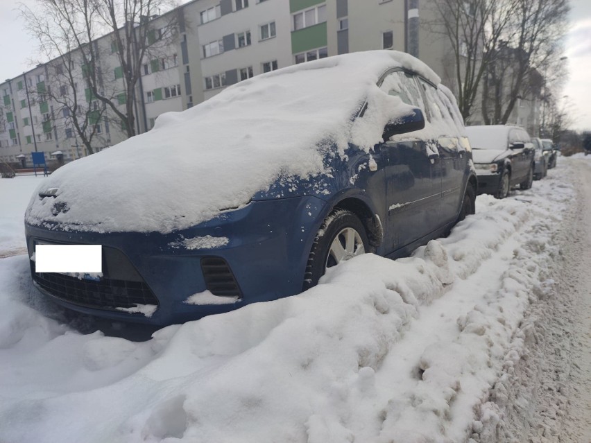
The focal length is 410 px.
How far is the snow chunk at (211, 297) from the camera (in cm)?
198.8
